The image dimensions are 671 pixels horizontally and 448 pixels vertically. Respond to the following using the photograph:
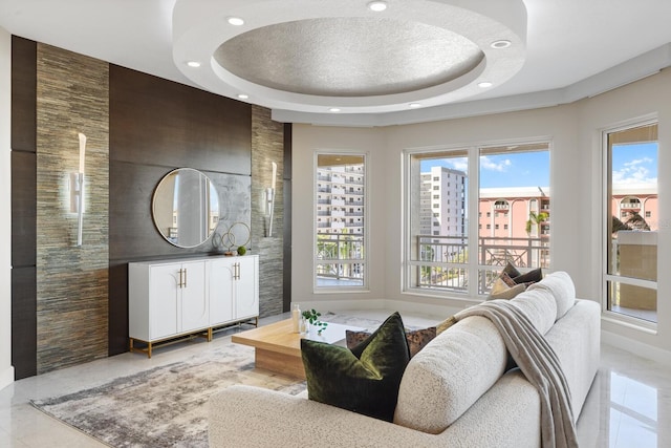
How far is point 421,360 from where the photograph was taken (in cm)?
149

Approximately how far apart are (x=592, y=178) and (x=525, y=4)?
8.60 feet

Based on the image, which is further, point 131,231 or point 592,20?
point 131,231

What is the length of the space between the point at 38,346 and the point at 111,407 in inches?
47.6

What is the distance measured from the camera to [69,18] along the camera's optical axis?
3.40m

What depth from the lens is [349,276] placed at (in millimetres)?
6707

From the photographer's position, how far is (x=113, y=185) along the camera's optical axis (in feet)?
14.5

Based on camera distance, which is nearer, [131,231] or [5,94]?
[5,94]

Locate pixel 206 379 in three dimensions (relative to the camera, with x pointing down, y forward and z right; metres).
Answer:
(1.24, 3.69, -1.03)

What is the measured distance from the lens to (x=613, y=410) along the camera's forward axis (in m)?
3.10

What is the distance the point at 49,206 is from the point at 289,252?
10.3 ft

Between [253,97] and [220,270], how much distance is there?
1848 mm

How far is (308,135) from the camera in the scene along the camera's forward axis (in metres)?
6.48

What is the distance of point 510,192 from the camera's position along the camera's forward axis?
5.83 metres

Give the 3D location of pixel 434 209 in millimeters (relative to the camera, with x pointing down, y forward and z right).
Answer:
(-203, 6379, 1368)

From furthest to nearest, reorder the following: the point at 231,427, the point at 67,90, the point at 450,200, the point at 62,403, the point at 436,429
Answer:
the point at 450,200 → the point at 67,90 → the point at 62,403 → the point at 231,427 → the point at 436,429

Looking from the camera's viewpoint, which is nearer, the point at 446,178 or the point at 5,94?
the point at 5,94

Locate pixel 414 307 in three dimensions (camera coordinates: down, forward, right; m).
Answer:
(1.17, 6.43, 1.10)

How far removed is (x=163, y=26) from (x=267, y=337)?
2.56m

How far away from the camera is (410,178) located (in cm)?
657

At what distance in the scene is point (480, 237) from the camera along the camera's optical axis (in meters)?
6.04

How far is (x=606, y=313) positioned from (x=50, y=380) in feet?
17.6

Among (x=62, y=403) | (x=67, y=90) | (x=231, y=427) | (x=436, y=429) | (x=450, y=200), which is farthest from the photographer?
(x=450, y=200)
